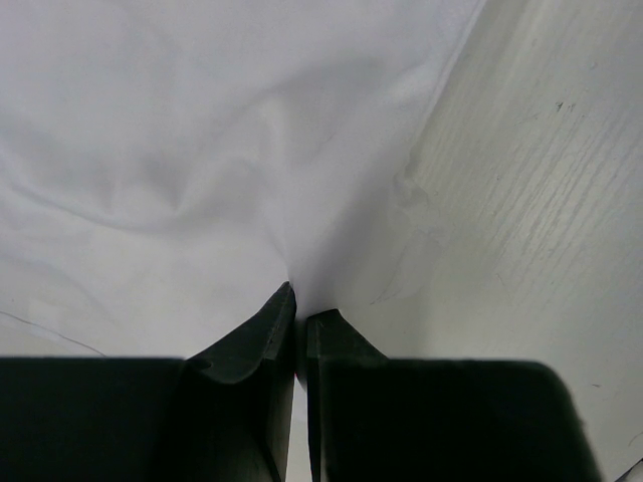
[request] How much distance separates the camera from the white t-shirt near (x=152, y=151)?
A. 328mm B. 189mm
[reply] B.
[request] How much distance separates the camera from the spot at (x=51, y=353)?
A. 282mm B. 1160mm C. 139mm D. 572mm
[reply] A.
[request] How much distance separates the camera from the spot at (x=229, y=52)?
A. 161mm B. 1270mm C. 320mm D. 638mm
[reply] A.
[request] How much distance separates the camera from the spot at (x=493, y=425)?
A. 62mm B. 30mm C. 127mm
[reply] B.
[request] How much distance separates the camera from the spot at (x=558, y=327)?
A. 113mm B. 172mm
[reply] B.
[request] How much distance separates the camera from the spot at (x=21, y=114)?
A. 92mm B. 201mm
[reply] B.
